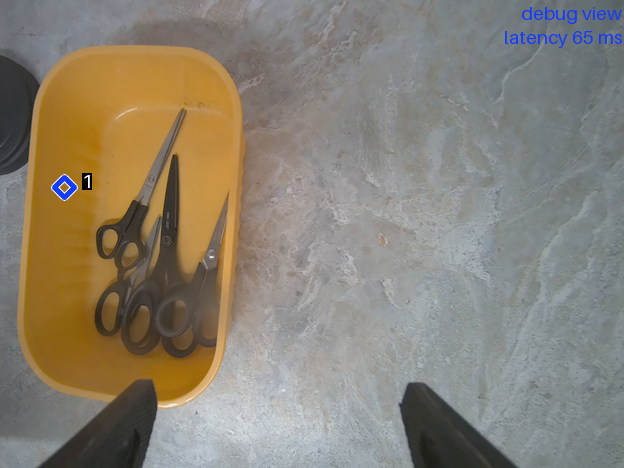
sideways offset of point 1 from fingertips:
Left 7 inches
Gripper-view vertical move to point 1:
Up
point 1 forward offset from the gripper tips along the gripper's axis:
7 inches
